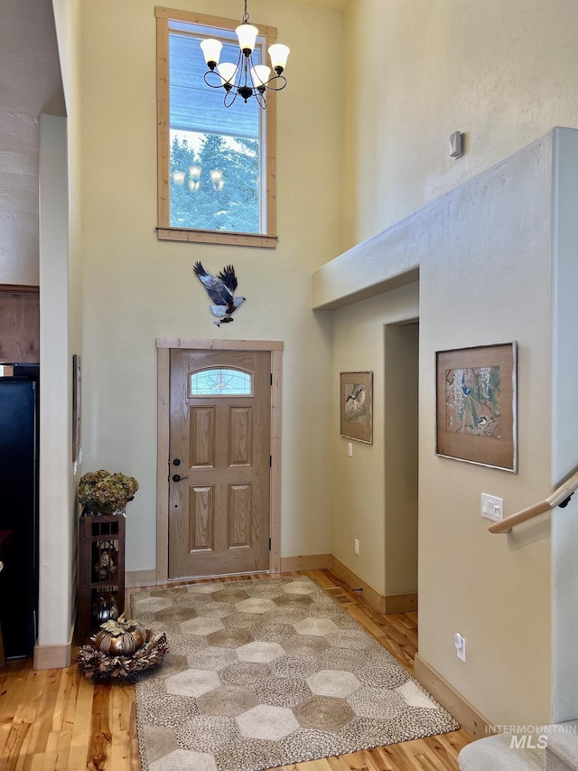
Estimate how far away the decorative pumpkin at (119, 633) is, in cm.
322.7
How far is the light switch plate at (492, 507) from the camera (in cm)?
255.7
